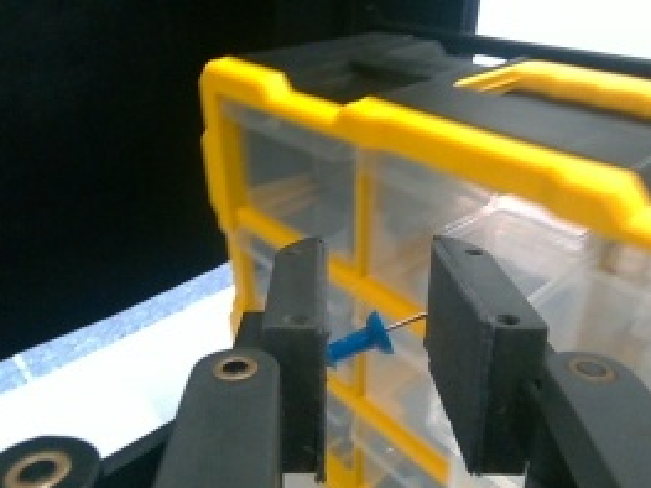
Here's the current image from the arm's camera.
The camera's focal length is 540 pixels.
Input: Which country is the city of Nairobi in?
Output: Kenya
Input: distance from camera to the point at x=419, y=16 (inches)? No need to be exact. Reply in plain English.
Output: The camera sees the point at x=419, y=16 at a depth of 57 inches.
Input: What's the length of the vector from the point at x=305, y=73 to the organizer seen at x=548, y=184 (inches)? No need to be exact. Reply in plain English.
Output: The point at x=305, y=73 and the organizer seen at x=548, y=184 sit about 7 inches from each other.
Input: camera distance: the point at x=102, y=199 less than the organizer seen at x=548, y=184?
Output: No.
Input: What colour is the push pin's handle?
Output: Blue
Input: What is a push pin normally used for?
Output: Pinning papers to a board
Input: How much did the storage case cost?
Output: Can't tell from the photo
